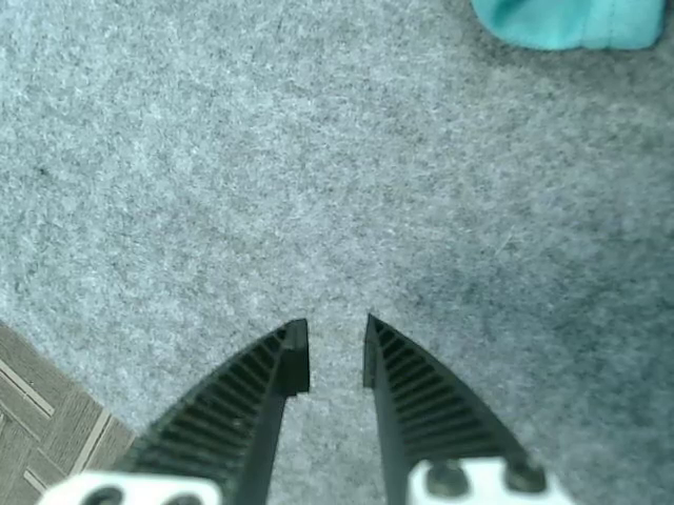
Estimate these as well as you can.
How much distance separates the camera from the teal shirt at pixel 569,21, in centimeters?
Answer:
I'd estimate 13.4cm.
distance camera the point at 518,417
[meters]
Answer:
Its depth is about 0.153m.
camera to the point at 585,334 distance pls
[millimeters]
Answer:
It's roughly 145mm from the lens.
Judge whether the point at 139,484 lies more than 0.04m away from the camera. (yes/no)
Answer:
yes
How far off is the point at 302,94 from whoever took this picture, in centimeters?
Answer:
Roughly 16.9cm.
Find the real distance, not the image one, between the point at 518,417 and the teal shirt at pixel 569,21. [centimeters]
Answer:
Straight line: 12.0cm.
